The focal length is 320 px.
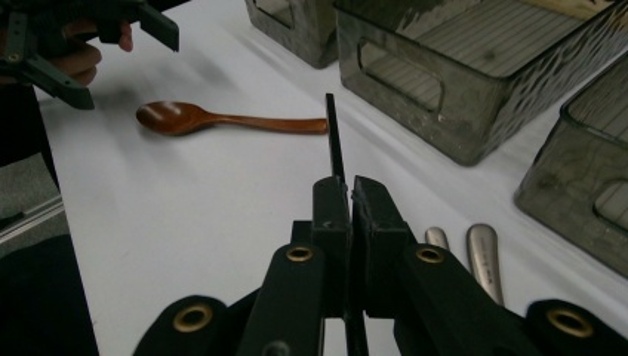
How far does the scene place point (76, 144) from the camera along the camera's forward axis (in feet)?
1.040

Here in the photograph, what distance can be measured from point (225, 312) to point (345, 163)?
0.668 feet

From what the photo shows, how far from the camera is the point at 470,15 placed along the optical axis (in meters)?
0.357

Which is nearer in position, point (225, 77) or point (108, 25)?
point (108, 25)

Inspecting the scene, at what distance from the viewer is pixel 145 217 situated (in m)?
0.249

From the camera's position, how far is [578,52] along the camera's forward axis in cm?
21.4

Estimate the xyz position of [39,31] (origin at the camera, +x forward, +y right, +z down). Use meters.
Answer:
(0.247, -0.212, -0.113)

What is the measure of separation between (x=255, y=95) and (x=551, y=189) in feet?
0.838

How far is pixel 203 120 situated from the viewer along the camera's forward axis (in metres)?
0.291

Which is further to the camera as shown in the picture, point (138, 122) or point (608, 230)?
point (138, 122)

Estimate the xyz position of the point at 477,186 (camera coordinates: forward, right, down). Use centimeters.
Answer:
(22.3, 11.4, 0.6)

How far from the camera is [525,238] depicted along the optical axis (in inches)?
7.70

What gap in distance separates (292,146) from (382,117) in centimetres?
8.1

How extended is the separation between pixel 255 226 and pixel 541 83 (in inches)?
8.38

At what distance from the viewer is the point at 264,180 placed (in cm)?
25.4

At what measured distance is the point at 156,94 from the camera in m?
0.351

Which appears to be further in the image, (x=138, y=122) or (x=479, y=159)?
(x=138, y=122)

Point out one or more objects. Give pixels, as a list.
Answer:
- chopstick [333,141]
